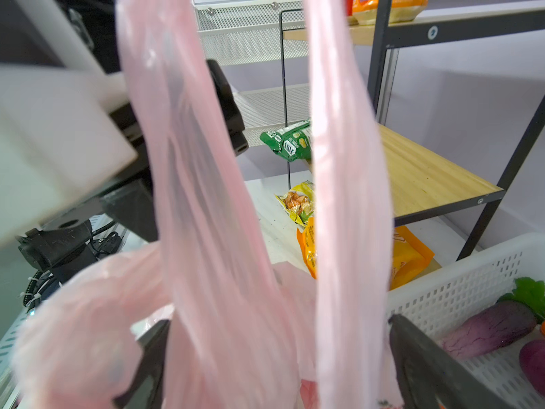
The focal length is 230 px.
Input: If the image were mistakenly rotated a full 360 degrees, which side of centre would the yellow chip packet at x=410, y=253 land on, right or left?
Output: right
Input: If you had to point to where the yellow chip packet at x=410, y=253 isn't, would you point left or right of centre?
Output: left
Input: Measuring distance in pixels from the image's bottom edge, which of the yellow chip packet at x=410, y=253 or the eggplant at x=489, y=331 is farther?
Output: the yellow chip packet
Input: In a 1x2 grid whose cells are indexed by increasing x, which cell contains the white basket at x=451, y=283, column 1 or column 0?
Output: column 1
